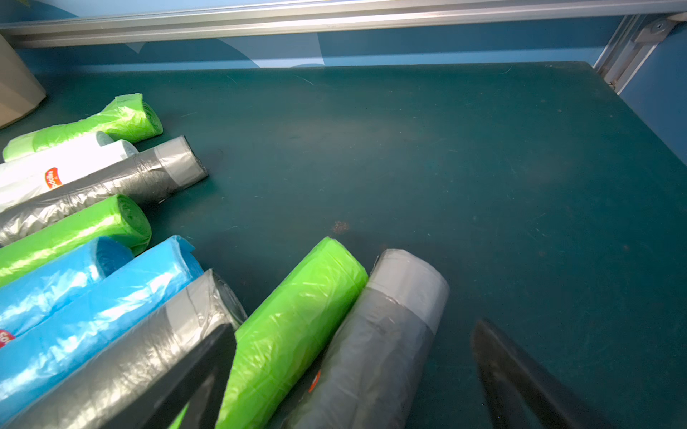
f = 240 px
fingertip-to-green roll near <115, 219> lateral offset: 190 millimeters left
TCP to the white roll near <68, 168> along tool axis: 163 millimeters
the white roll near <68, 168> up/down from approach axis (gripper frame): 11 millimeters up
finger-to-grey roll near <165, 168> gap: 240 millimeters
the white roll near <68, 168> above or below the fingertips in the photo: above
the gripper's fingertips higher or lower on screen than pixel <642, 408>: higher
